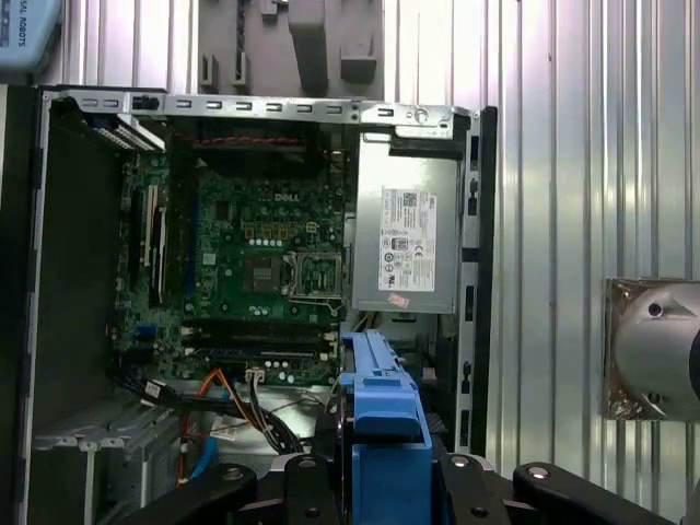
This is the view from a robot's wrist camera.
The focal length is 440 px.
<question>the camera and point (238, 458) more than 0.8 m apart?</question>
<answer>no</answer>
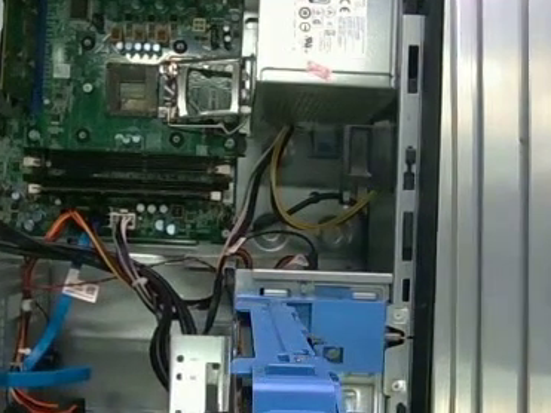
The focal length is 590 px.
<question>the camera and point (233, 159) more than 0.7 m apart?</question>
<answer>no</answer>
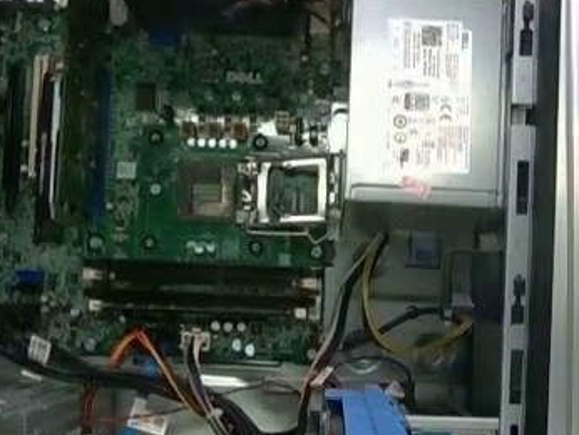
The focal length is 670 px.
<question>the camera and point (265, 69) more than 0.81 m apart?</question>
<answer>no</answer>
